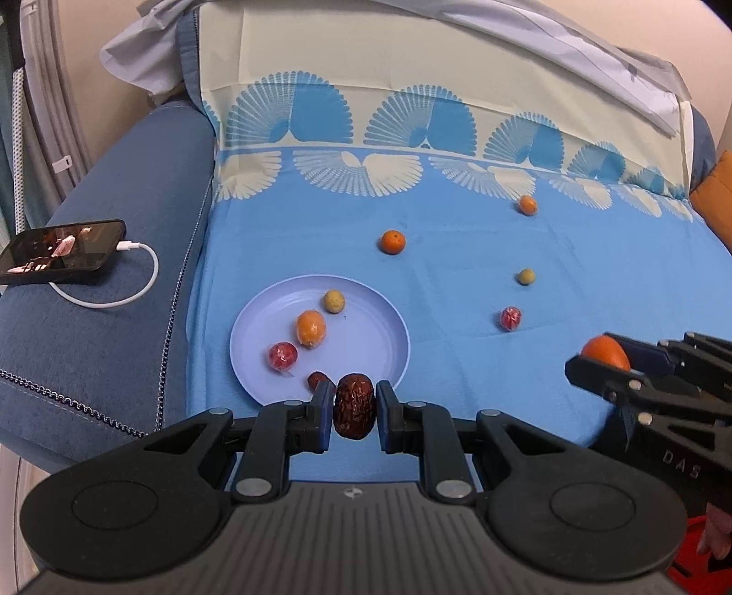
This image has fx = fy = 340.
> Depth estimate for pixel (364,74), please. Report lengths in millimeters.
I'd estimate 597 mm.
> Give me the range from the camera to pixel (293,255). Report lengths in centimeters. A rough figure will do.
About 51 cm from the camera.
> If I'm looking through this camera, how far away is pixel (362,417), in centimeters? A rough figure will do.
Close to 13 cm.
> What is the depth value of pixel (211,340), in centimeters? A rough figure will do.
I'd estimate 38 cm.
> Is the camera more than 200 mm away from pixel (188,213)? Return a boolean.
True
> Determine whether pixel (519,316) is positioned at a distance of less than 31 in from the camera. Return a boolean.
True
